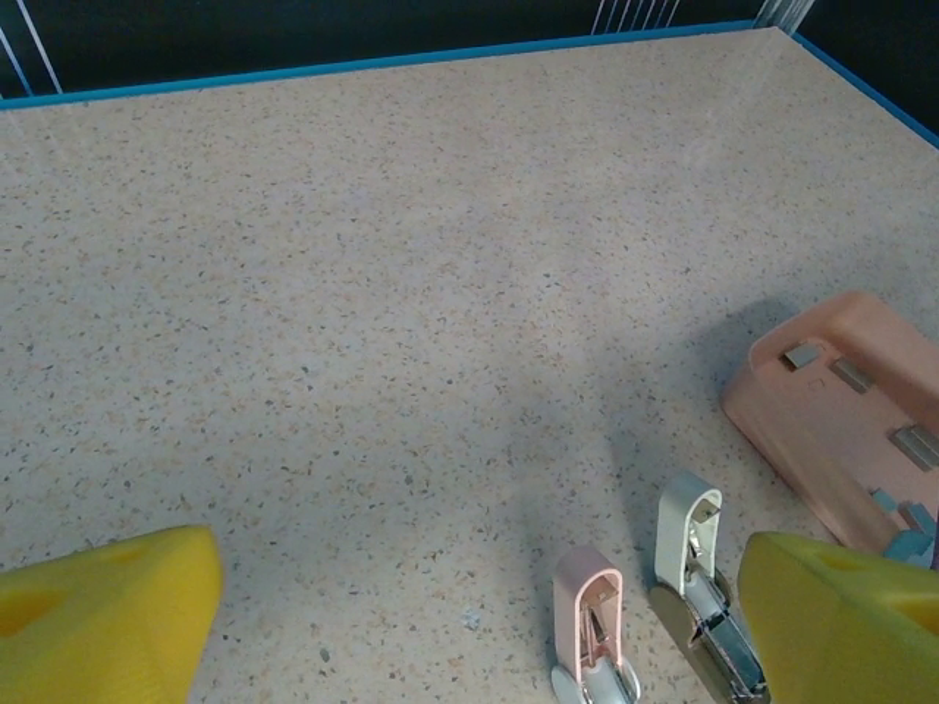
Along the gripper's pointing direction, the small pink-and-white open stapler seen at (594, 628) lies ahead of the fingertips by 8 centimeters.
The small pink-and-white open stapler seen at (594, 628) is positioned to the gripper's right.
